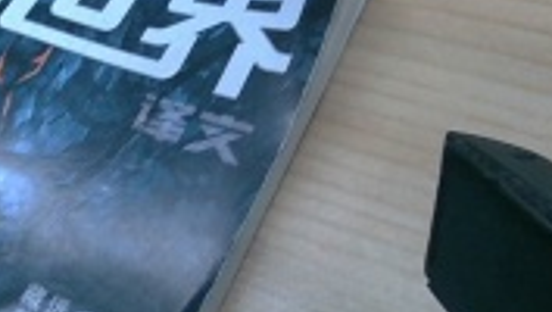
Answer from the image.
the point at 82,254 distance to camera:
5.6 inches
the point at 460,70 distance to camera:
6.8 inches
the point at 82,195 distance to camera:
5.8 inches
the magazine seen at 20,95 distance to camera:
6.4 inches
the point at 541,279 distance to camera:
3.2 inches
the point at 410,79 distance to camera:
6.7 inches
